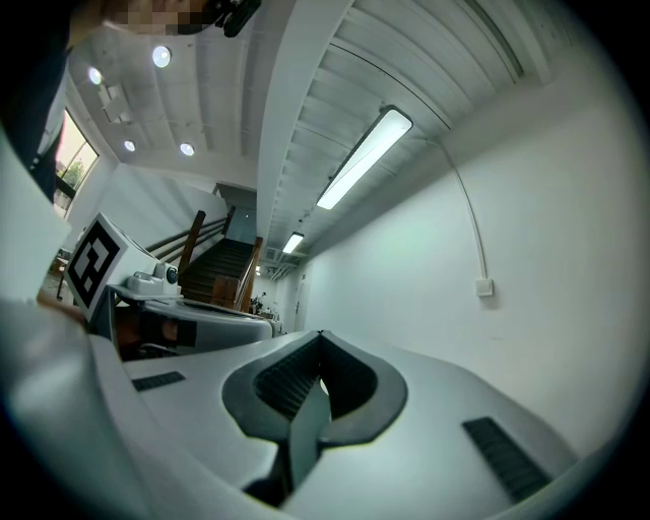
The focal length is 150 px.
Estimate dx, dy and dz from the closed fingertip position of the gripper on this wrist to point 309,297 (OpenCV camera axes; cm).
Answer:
(-30.6, 87.2, 317.0)

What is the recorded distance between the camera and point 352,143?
122.3 centimetres

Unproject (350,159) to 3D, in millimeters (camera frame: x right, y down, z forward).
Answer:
(203, -704, 1022)

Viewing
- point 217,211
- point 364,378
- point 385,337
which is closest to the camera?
point 364,378

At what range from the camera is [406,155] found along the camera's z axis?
4.028 feet

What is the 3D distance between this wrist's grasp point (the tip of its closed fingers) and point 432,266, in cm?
112.2

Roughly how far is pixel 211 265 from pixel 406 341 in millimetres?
3935

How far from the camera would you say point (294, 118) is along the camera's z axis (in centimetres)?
87.6

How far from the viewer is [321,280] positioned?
9.262 ft

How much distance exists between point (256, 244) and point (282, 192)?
59.96 inches

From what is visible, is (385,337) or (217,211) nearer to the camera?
(385,337)

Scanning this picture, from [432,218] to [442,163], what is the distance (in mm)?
482

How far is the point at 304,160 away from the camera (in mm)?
1481

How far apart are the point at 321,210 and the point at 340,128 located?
4.462 ft

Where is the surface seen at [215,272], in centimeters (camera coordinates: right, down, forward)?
(-244.4, 40.6, 305.3)

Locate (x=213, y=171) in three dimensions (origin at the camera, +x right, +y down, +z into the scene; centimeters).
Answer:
(-413.2, -315.8, 462.2)

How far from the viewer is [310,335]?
0.10m

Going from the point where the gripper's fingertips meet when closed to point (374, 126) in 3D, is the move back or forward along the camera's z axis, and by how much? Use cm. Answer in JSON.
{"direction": "forward", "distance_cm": 64.0}

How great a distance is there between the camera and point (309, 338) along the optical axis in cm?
9.6

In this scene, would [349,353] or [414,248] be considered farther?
[414,248]

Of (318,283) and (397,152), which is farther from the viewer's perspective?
(318,283)

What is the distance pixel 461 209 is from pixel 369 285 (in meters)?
1.07

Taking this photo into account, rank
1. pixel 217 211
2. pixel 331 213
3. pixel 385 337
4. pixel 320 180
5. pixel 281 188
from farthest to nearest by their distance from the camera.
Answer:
pixel 217 211, pixel 331 213, pixel 281 188, pixel 320 180, pixel 385 337

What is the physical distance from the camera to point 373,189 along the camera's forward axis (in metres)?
1.76

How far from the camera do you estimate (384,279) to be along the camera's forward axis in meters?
1.35

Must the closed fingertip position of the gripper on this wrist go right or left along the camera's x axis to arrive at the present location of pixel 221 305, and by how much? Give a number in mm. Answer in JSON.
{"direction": "left", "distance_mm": 666}

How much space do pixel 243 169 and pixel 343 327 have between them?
5.78 m
